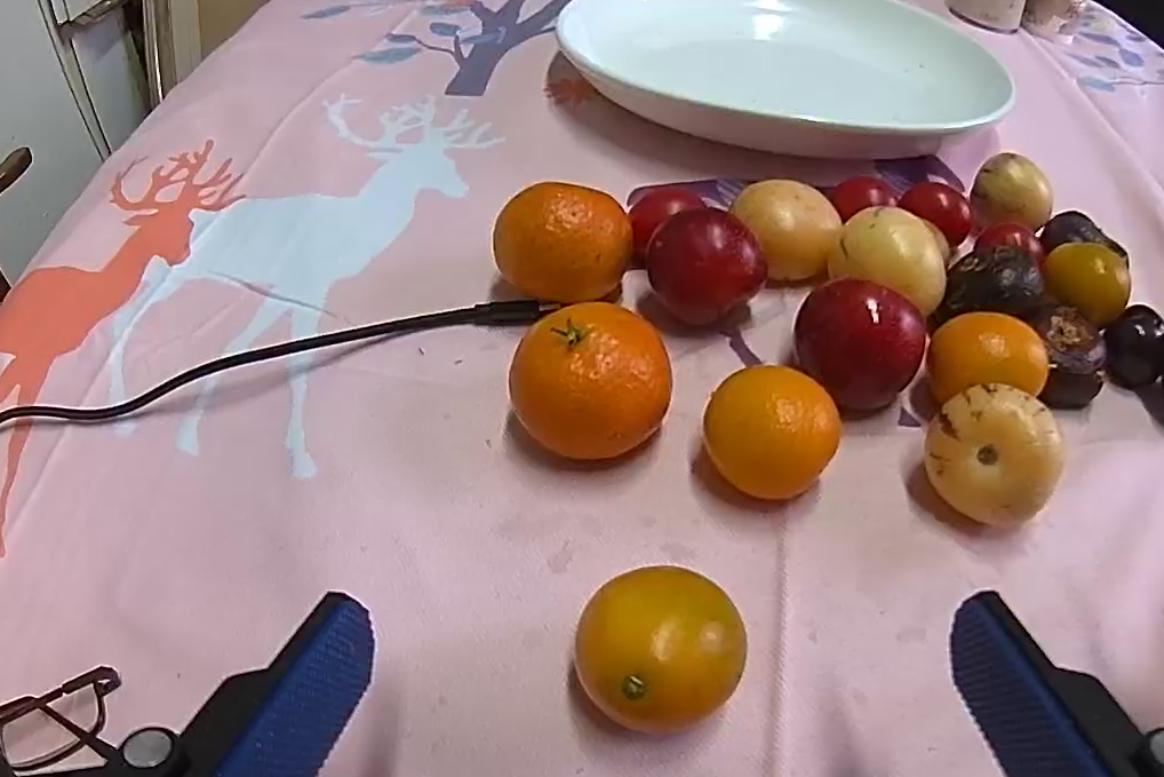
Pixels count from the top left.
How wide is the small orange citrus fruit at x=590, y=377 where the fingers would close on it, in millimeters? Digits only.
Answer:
44
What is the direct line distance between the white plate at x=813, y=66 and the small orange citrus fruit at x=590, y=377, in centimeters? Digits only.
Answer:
29.8
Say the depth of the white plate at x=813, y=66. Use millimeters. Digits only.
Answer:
379
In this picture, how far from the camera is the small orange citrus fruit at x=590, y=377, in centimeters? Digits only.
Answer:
18.2
